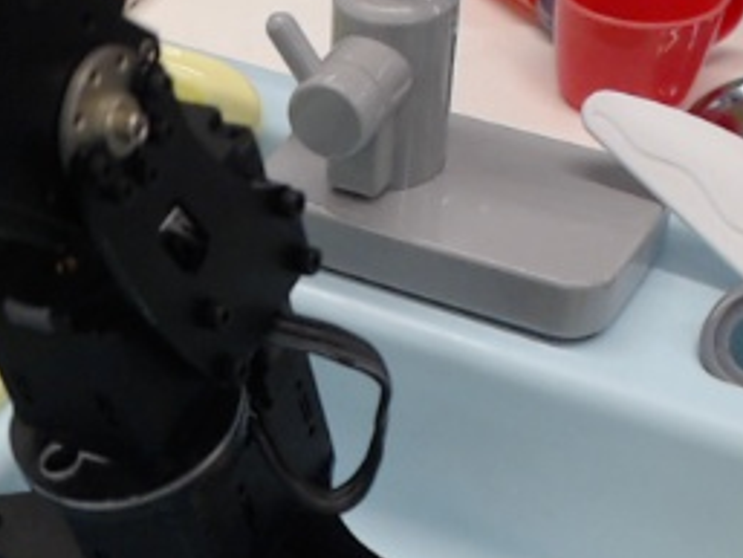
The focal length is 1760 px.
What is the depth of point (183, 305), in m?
0.25
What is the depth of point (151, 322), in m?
0.25
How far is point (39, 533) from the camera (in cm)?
33.8
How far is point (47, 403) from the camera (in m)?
0.28
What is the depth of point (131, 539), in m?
0.30
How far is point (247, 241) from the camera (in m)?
0.26
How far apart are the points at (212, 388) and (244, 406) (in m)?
0.006
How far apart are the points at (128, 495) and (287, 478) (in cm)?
4.9
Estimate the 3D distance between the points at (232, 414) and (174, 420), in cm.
1.1
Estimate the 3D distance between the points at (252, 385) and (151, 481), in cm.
3.0
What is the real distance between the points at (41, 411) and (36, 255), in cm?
2.8
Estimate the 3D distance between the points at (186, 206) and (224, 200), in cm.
0.7
